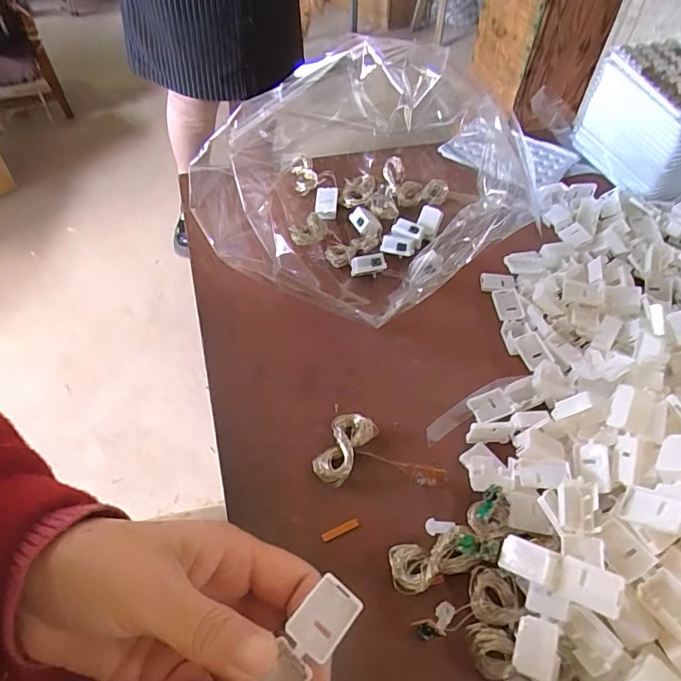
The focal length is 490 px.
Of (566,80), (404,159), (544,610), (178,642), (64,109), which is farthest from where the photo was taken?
(64,109)

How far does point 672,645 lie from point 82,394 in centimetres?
119.6

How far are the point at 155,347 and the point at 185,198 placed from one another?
2.838 feet

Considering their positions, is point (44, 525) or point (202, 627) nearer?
point (202, 627)

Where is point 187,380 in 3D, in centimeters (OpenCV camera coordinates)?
(-37.6, 9.7, 120.9)

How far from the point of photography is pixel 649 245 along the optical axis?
419 mm

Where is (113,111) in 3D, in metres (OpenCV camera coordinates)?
(-0.946, -0.954, 2.055)

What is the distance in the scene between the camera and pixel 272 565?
0.215 m

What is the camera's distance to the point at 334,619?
198 mm

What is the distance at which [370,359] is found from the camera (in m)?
0.351

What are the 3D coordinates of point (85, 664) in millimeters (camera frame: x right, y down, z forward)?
(-106, 135, 206)

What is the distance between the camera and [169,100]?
1.181 meters

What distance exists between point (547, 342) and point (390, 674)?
239 mm

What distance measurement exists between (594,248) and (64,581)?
0.445 meters

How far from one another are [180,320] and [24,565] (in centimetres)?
119.8

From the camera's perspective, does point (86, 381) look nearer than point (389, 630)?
No

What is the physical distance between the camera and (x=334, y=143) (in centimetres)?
48.4

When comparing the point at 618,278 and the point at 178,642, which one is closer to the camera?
the point at 178,642

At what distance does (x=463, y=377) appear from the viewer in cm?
35.6

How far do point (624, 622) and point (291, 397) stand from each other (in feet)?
0.721

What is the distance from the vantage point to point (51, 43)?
228.9cm

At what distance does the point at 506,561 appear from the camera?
0.254 m

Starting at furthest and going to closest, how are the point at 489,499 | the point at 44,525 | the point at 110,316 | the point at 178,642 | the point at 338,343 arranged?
the point at 110,316 > the point at 338,343 > the point at 489,499 > the point at 44,525 > the point at 178,642
